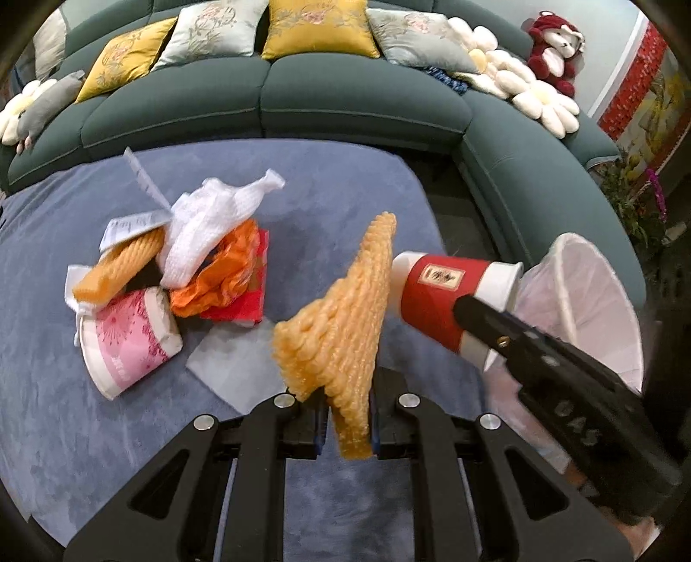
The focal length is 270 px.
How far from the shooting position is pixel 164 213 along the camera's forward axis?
187mm

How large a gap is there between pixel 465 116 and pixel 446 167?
1.122 ft

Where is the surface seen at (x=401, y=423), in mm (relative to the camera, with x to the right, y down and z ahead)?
(17, 43, 71)

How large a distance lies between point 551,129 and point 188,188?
4.580 ft

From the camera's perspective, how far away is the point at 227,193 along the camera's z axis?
17.2cm

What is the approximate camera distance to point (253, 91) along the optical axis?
0.59 meters

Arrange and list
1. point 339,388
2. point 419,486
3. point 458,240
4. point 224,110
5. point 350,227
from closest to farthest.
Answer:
point 419,486, point 339,388, point 350,227, point 224,110, point 458,240

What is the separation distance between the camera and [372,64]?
2.265 ft

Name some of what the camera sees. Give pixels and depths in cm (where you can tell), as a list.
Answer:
- orange sponge (341, 329)
- blue-covered bench (337, 182): 31.0 cm

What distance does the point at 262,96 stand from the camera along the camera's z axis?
0.60 metres

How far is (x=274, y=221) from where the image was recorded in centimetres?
26.6

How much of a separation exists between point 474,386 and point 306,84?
80.9cm

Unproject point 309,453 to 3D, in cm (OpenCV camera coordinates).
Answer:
(-1.1, 5.1, 6.7)

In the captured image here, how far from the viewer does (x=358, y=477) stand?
163 millimetres

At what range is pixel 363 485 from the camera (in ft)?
0.52

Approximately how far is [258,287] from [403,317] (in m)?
0.12

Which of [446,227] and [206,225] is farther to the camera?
[446,227]

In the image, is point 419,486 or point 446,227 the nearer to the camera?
point 419,486
